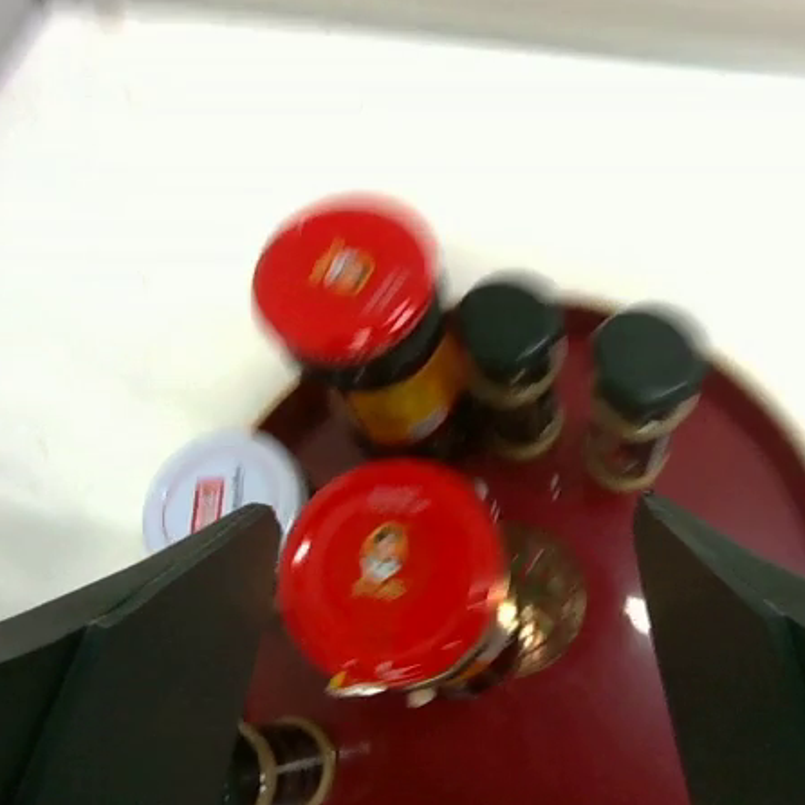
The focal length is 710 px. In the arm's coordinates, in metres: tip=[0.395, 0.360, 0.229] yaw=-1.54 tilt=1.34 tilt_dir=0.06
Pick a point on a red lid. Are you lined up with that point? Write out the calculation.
Red lid: pixel (392, 585)
Spot straight below the gripper: (490, 586)
Error right in the picture ≈ -0.028 m
Error up in the picture ≈ 0.001 m
Picture right, in the arm's axes = (cos(yaw), sin(yaw)) = (cos(-1.54), sin(-1.54)) = (0.031, -1.000)
Picture up, in the arm's axes = (-sin(yaw), cos(yaw)) = (1.000, 0.031)
Move = error right × picture right + error up × picture up = -0.028 × (0.031, -1.000) + 0.001 × (1.000, 0.031) = (0.000, 0.028) m
Goal = tip + move = (0.395, 0.360) + (0.000, 0.028) = (0.395, 0.388) m
Length of the move = √(0.000² + 0.028²) = 0.028 m
Lined up (within 0.02 m)? 0.028 ≥ 0.02, so no
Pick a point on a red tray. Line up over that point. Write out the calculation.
Red tray: pixel (560, 760)
Spot straight below the gripper: (490, 586)
Error right in the picture ≈ 0.013 m
Error up in the picture ≈ -0.043 m
Picture right, in the arm's axes = (cos(yaw), sin(yaw)) = (cos(-1.54), sin(-1.54)) = (0.031, -1.000)
Picture up, in the arm's axes = (-sin(yaw), cos(yaw)) = (1.000, 0.031)
Move = error right × picture right + error up × picture up = 0.013 × (0.031, -1.000) + (-0.043) × (1.000, 0.031) = (-0.043, -0.014) m
Goal = tip + move = (0.395, 0.360) + (-0.043, -0.014) = (0.352, 0.346) m
Length of the move = √((-0.043)² + (-0.014)²) = 0.045 m
Already lined up (within 0.02 m)? 0.045 ≥ 0.02, so no
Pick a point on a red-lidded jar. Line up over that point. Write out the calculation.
Red-lidded jar: pixel (343, 278)
Spot straight below the gripper: (490, 586)
Error right in the picture ≈ -0.048 m
Error up in the picture ≈ 0.109 m
Picture right, in the arm's axes = (cos(yaw), sin(yaw)) = (cos(-1.54), sin(-1.54)) = (0.031, -1.000)
Picture up, in the arm's axes = (-sin(yaw), cos(yaw)) = (1.000, 0.031)
Move = error right × picture right + error up × picture up = -0.048 × (0.031, -1.000) + 0.109 × (1.000, 0.031) = (0.108, 0.051) m
Goal = tip + move = (0.395, 0.360) + (0.108, 0.051) = (0.503, 0.411) m
Length of the move = √(0.108² + 0.051²) = 0.119 m
Already lined up (within 0.02 m)? 0.119 ≥ 0.02, so no
